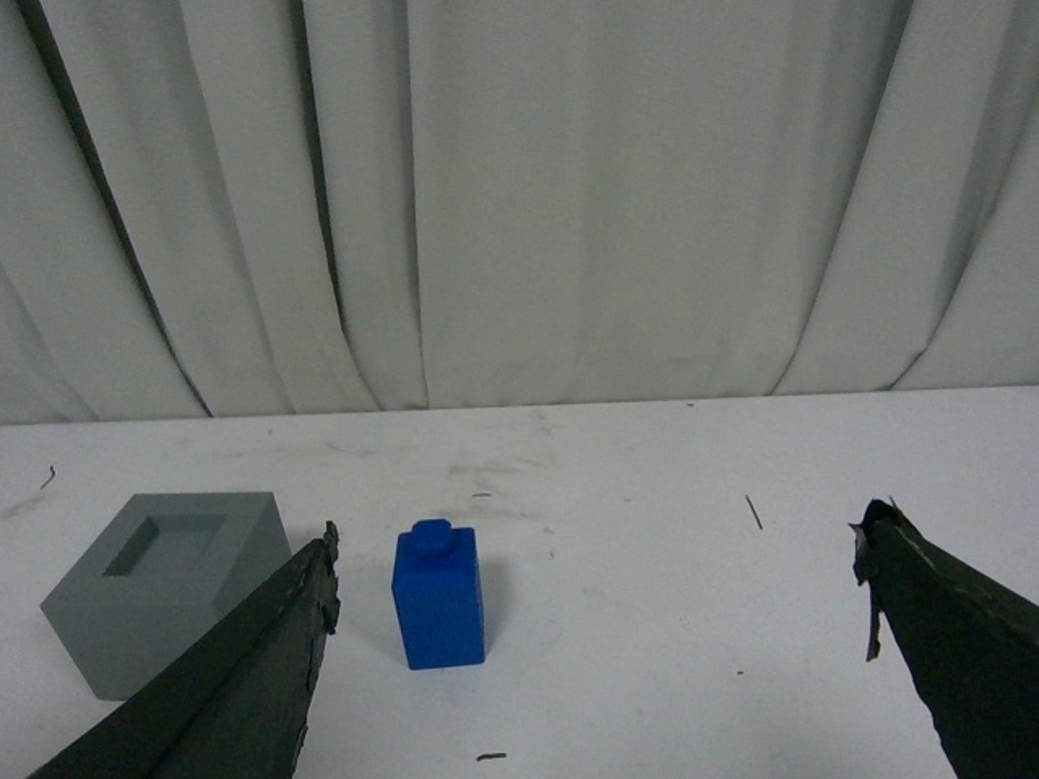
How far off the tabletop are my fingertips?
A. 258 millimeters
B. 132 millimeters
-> A. 258 millimeters
